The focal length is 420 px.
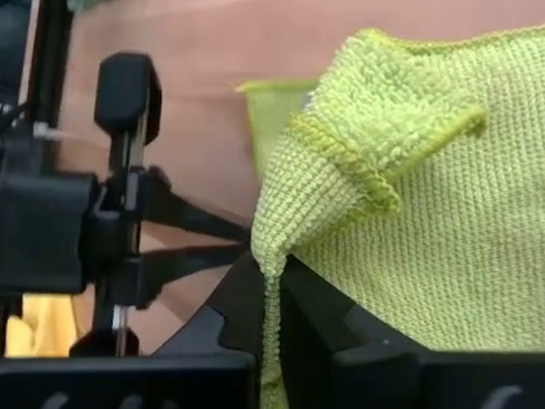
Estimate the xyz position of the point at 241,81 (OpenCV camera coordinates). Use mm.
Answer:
(-20, -79, 267)

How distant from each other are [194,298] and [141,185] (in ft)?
0.368

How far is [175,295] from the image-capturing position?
0.303 m

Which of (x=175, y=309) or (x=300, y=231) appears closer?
(x=300, y=231)

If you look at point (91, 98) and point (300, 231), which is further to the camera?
point (91, 98)

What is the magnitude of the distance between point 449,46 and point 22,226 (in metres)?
0.187

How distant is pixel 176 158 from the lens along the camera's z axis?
0.311 meters

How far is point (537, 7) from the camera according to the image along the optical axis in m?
0.163

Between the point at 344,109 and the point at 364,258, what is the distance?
5.6 cm

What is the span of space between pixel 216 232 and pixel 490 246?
5.55 inches

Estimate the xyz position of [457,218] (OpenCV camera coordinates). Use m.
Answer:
(0.063, 0.005, 0.150)

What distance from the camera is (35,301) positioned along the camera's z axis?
45.2 centimetres

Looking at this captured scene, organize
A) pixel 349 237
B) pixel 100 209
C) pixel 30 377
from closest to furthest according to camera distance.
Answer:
pixel 30 377 < pixel 349 237 < pixel 100 209

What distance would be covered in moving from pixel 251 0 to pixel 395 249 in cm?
19.5

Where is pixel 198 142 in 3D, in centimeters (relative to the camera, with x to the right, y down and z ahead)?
(-5.4, -4.4, 29.5)

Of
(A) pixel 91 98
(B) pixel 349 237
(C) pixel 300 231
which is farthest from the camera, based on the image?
(A) pixel 91 98

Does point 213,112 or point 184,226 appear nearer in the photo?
point 184,226

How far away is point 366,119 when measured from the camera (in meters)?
0.116

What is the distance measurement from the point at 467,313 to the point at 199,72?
0.766 ft

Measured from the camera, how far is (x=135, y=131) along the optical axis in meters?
0.217

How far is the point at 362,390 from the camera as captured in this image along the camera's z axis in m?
0.052

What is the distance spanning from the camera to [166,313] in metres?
0.309

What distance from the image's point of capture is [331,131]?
111 millimetres
